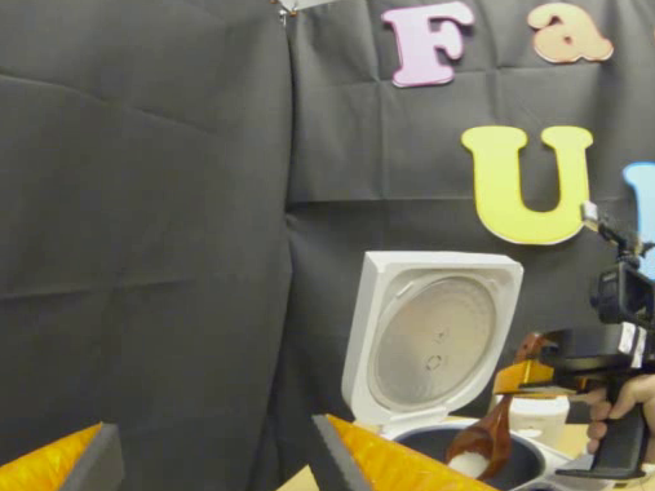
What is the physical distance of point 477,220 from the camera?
3.416 ft

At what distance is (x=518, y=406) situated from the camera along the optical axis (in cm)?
56.9

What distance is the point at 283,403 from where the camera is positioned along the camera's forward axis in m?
1.20

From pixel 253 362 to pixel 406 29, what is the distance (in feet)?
4.20

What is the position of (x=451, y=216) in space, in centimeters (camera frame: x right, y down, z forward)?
(33.7, -8.5, 107.0)

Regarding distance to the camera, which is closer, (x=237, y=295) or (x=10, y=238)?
(x=10, y=238)

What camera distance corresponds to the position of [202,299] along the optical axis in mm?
958

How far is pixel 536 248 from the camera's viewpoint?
0.97 m

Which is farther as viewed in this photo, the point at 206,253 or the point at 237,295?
the point at 237,295

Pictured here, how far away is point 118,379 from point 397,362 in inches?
23.01

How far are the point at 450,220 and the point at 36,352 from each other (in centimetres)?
101.7

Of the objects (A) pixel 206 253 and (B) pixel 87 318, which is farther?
(A) pixel 206 253

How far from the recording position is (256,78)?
3.875 ft

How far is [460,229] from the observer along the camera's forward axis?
1.06m

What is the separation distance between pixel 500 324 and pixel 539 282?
0.47 metres

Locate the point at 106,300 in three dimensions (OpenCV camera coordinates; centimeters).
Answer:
(-43.0, 12.7, 72.1)

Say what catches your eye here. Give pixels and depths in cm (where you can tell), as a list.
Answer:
- white rice cooker (411, 423): 58.0 cm
- brown wooden spoon (486, 438)

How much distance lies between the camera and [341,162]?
1.23 meters
